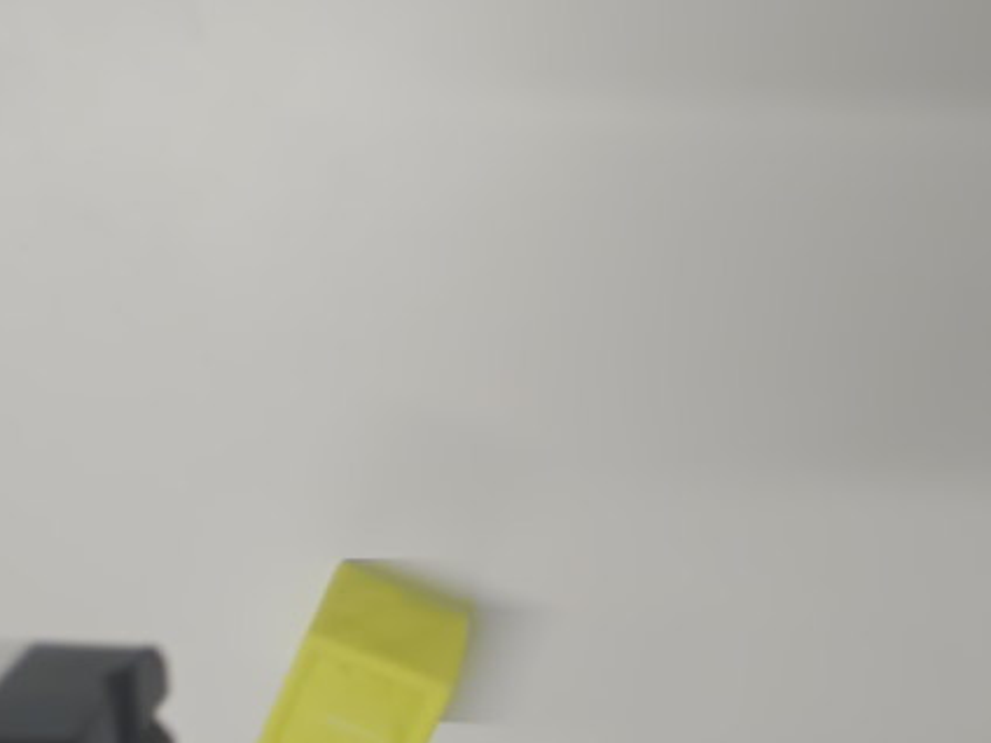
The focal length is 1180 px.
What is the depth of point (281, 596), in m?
0.457
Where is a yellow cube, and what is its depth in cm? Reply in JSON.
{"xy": [363, 685], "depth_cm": 41.2}
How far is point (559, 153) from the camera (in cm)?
40.9
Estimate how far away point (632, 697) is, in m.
0.475
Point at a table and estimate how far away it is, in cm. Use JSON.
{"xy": [648, 157], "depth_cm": 41.1}
